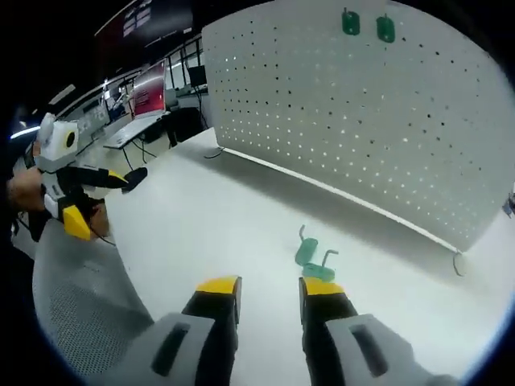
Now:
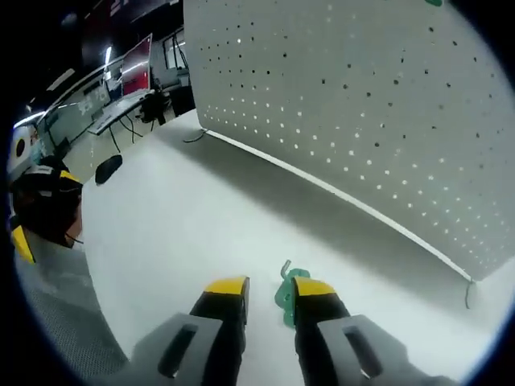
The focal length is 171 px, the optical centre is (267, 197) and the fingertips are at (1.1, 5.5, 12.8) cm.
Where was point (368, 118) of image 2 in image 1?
[360, 137]
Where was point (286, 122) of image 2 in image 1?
[292, 140]
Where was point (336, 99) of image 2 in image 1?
[333, 122]
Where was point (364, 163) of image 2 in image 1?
[359, 169]
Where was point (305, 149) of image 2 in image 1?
[310, 161]
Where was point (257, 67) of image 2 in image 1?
[268, 99]
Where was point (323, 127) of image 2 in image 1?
[322, 143]
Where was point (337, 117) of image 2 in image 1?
[334, 135]
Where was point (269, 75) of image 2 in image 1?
[278, 105]
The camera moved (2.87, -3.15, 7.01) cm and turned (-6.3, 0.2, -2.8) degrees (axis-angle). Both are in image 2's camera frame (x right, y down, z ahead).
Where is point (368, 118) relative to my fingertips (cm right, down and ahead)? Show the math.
Same point in image 1: (360, 137)
Lens distortion: too large to triangulate
Estimated depth ≈ 14.2 cm
Right of the camera ≈ 10.6 cm
Down from the camera ≈ -8.3 cm
From the fingertips = (right, down, depth) - fingertips = (10.6, -8.3, 14.2) - (1.1, 5.5, 12.8) = (9.5, -13.8, 1.4) cm
If I closed now, would that point be between the fingertips? no
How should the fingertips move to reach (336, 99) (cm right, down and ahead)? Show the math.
Same point in image 1: (333, 122)
Lens distortion: too large to triangulate
Estimated depth ≈ 15.2 cm
Right of the camera ≈ 7.5 cm
Down from the camera ≈ -10.7 cm
From the fingertips = (right, down, depth) - fingertips = (7.5, -10.7, 15.2) - (1.1, 5.5, 12.8) = (6.4, -16.2, 2.4) cm
If I closed now, would that point be between the fingertips? no
